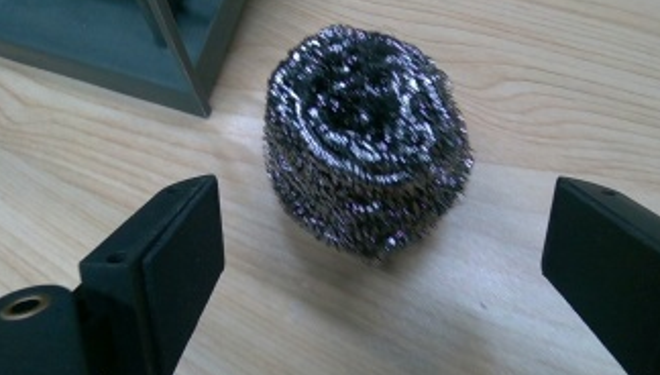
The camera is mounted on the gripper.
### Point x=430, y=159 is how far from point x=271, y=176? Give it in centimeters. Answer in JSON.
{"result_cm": 4.9}

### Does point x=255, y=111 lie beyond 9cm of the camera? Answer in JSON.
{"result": true}

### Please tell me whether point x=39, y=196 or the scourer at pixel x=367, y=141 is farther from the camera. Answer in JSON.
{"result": "point x=39, y=196"}

